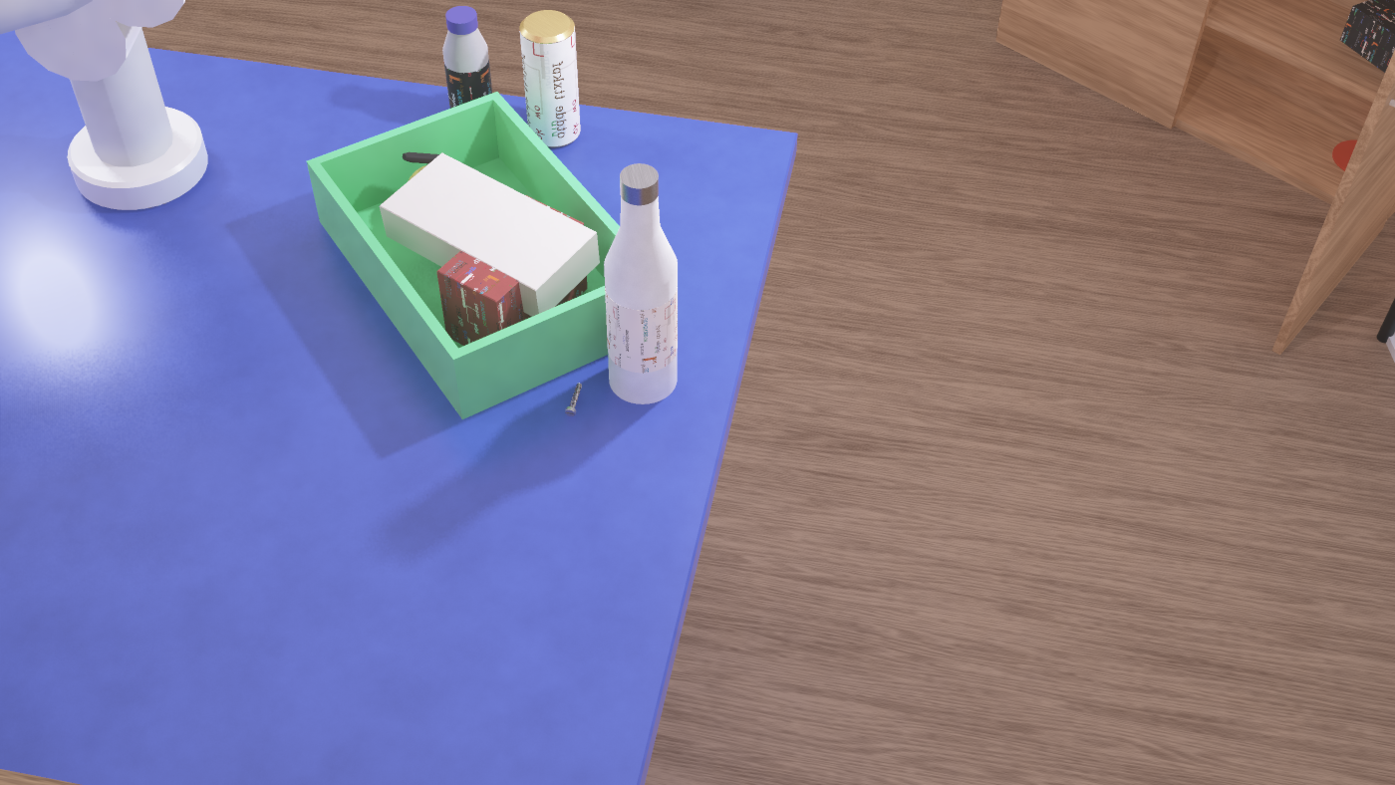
The real-world distance between the box at (491, 230) and the spot at (427, 130) is approximately 0.18 metres.
The real-world distance between the spot at (94, 103) and the spot at (1051, 259) is approximately 1.50 metres.
Of the bottle at (641, 295) and the spot at (964, 331), the one sitting further away is the spot at (964, 331).
